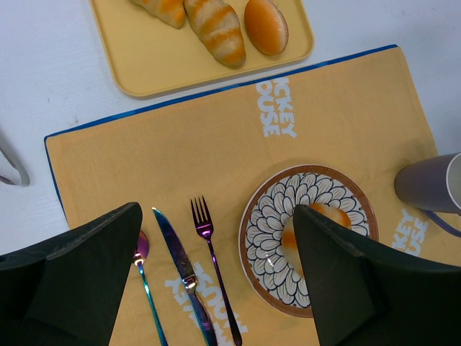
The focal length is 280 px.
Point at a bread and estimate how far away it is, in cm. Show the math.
Location: (213, 19)
Endpoints: (199, 37), (239, 24)
Size in the image = sqrt((239 - 199)^2 + (37 - 24)^2) = 42 px
True size: about 5.8 cm
Depth = focal length * true size / size in the image = 280 * 5.8 / 42 = 38.7 cm
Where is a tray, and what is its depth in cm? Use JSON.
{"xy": [155, 58], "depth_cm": 39.5}
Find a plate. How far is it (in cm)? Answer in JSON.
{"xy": [306, 184], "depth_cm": 40.8}
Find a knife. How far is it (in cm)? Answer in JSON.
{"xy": [181, 261], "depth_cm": 37.7}
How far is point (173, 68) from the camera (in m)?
0.40
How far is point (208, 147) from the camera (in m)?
0.40
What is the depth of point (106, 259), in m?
0.11
